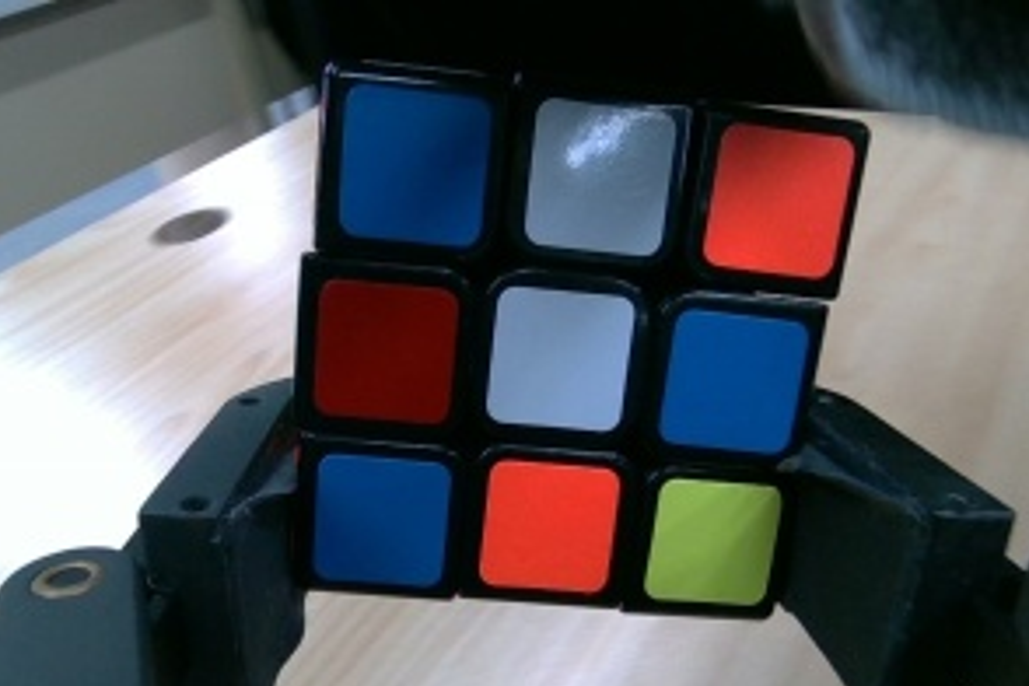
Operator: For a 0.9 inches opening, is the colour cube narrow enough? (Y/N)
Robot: N
